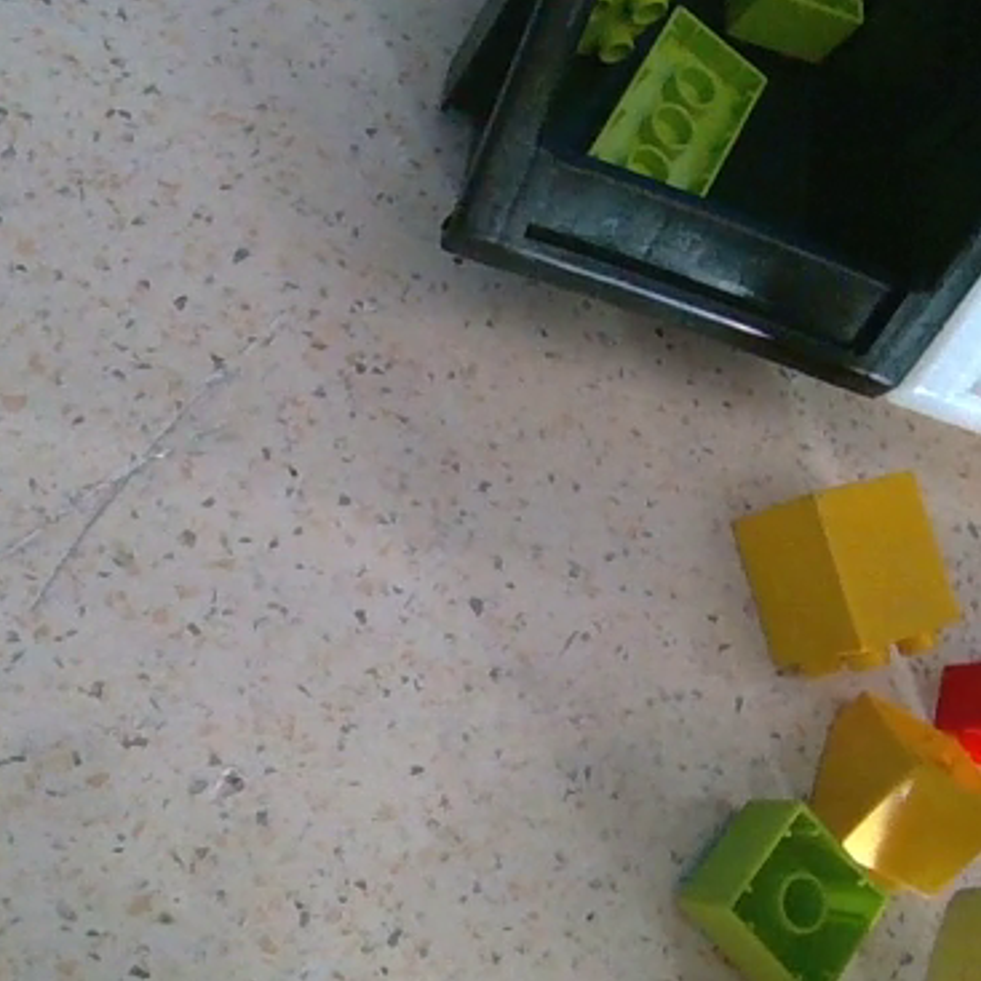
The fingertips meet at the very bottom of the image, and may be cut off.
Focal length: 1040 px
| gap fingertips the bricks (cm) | 17.9 |
